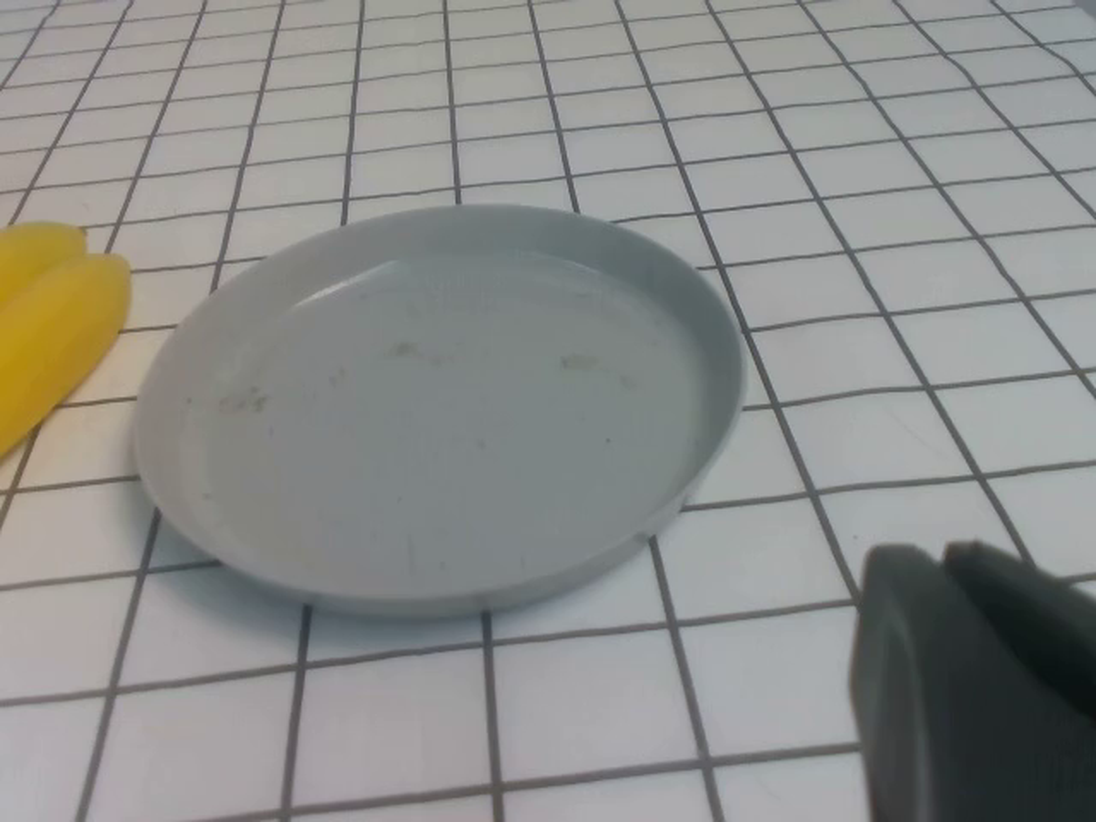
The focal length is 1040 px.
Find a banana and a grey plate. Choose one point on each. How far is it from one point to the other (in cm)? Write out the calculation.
Banana: at (59, 326), depth ≈ 34.8 cm
Grey plate: at (435, 411), depth ≈ 33.9 cm
Offset across the image ≈ 12.9 cm
Depth offset = 34.8 - 33.9 = 0.9 cm
Distance = √(offset across the image² + depth offset²) = √(12.9² + 0.9²) = 12.9 cm
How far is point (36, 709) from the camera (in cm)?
26.8
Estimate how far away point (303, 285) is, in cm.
38.7
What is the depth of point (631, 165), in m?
0.462
